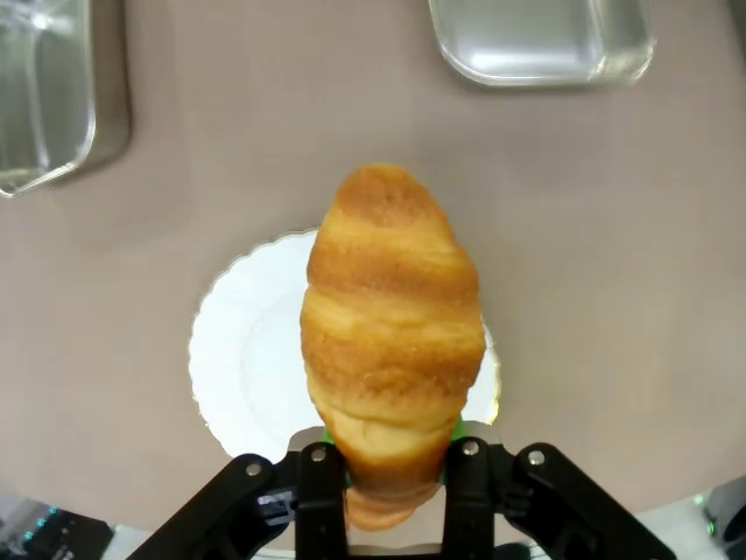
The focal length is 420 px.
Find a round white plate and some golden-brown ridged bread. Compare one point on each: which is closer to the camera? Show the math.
Round white plate: at (247, 373), depth ≈ 29.3 cm
Golden-brown ridged bread: at (392, 331), depth ≈ 9.9 cm
Comparison: 9.9 < 29.3
Answer: golden-brown ridged bread
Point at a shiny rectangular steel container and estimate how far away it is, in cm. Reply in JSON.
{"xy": [501, 43], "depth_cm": 22.4}
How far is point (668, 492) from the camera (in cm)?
30.8
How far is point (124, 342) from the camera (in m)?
0.31
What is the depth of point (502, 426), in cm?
29.7
